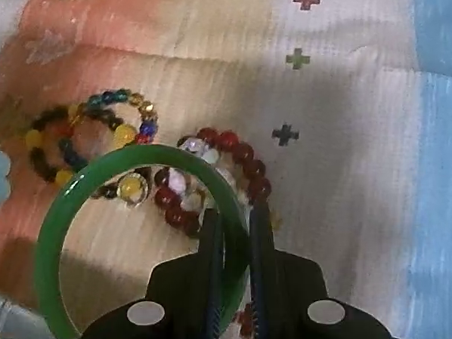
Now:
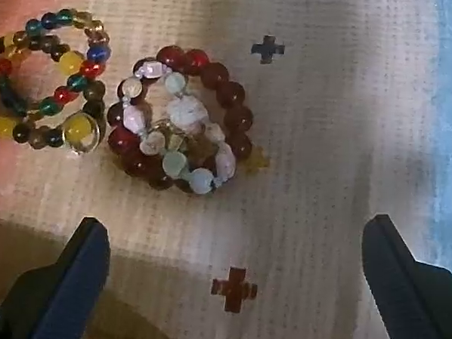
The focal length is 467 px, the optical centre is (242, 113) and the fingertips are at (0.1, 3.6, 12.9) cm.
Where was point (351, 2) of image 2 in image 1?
[353, 101]
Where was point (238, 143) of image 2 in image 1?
[258, 207]
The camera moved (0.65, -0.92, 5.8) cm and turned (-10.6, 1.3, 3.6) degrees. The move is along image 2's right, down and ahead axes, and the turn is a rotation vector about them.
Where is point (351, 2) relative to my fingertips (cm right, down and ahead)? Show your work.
Same point in image 1: (353, 101)
Lens distortion: too large to triangulate
Estimated depth: about 22.8 cm
Right of the camera: about 5.5 cm
Down from the camera: about -5.7 cm
From the fingertips = (right, down, depth) - fingertips = (5.5, -5.7, 22.8) - (0.1, 3.6, 12.9) = (5.4, -9.3, 9.9) cm
If I closed now, would that point be between the fingertips? no
